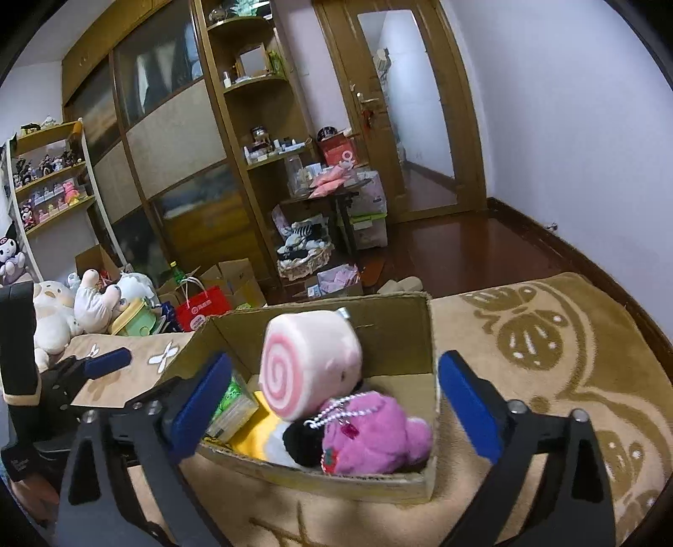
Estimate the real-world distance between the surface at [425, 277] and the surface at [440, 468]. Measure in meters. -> It's about 1.147 meters.
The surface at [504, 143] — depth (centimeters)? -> It's about 125.9 centimeters away.
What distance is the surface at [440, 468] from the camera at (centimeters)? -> I'd say 16.0 centimeters.
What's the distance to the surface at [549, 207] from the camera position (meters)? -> It's 1.007 meters away.
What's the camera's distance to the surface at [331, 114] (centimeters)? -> About 149.0 centimeters.
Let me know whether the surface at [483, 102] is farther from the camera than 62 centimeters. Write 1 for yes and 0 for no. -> 1
